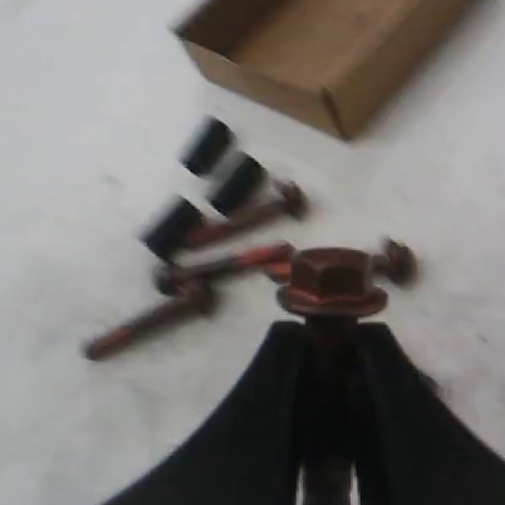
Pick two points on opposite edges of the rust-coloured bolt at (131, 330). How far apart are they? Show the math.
Actual span ≈ 7.4 cm
Endpoints: (84, 355), (211, 291)
Span in pixels = √((211 - 84)² + (355 - 291)²) = 142 px
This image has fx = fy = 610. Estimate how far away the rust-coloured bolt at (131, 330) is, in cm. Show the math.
Distance = focal length × actual span / span in pixels = 610 × 7.4 / 142 = 31.8 cm
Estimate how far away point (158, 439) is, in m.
0.286
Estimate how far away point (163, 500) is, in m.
0.063
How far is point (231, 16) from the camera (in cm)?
44.7
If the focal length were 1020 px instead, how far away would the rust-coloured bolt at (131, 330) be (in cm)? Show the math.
Distance = focal length × actual span / span in pixels = 1020 × 7.4 / 142 = 53.2 cm
